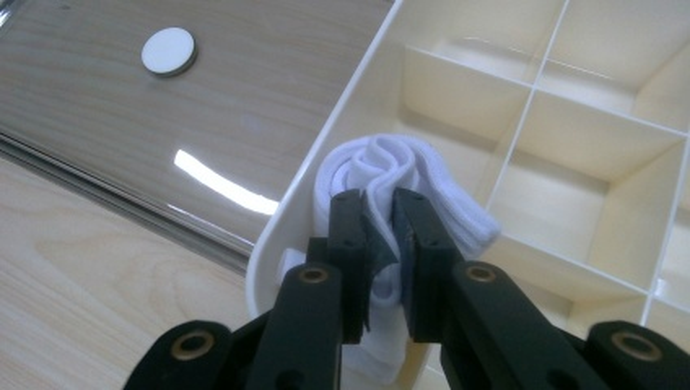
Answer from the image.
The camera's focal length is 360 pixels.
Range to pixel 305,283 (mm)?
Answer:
66 millimeters.
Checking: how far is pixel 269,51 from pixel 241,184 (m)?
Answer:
0.090 meters.
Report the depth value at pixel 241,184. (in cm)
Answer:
19.6 centimeters.
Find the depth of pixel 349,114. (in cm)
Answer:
11.5 centimeters.
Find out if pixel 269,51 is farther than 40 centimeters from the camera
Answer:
Nope.
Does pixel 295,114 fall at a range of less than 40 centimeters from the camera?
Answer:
Yep.
